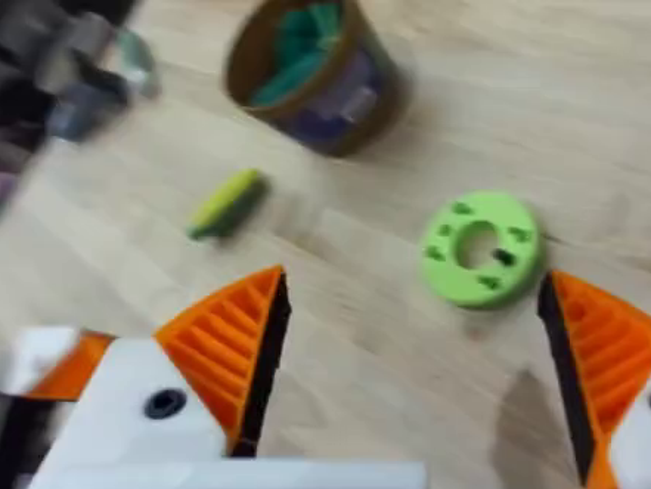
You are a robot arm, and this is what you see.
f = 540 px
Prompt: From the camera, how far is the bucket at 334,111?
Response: Estimated at 17.9 in.

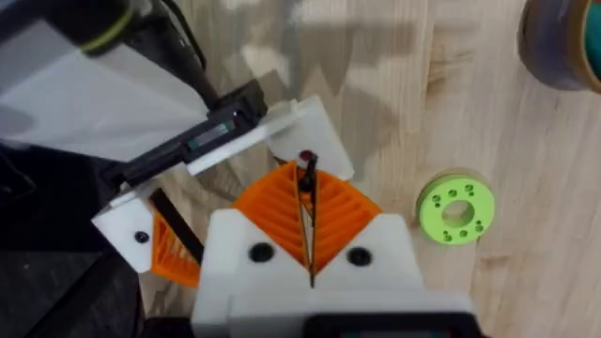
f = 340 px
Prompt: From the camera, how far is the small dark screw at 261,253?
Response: Estimated at 5.5 in.

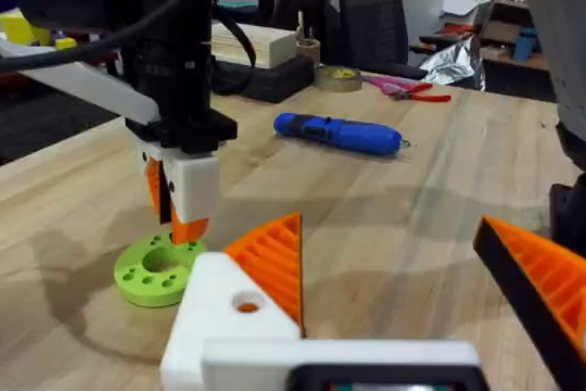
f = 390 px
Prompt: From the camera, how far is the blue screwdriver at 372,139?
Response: Estimated at 23.2 in.

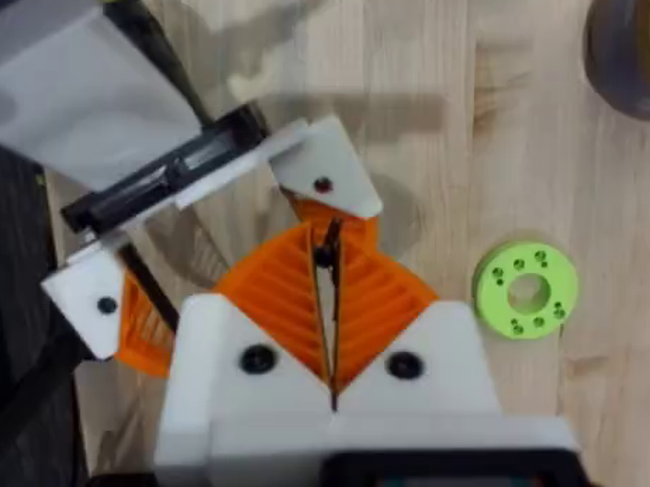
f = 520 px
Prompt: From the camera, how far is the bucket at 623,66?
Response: Estimated at 14.4 in.

